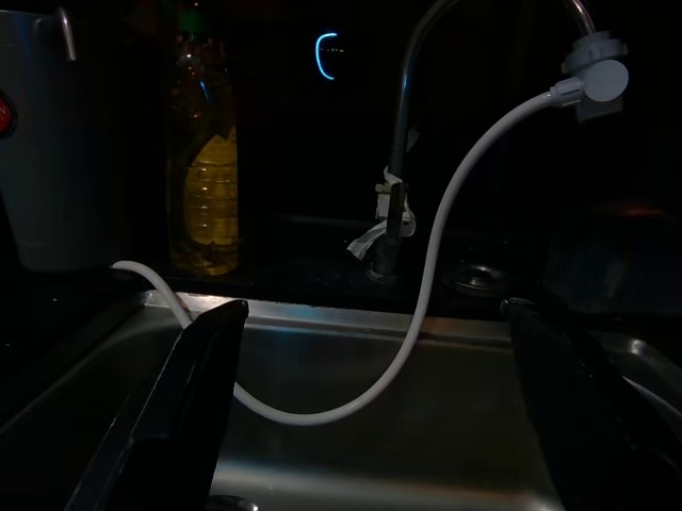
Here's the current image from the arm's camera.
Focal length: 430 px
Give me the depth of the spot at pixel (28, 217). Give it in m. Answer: Around 0.413 m.
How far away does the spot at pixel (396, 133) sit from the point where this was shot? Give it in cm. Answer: Around 42.4 cm.
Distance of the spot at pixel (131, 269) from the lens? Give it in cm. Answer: Around 44.6 cm.
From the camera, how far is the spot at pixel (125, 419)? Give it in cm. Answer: Around 6.5 cm.
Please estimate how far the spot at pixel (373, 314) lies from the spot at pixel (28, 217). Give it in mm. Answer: Around 345 mm.
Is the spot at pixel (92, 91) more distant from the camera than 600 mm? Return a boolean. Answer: False
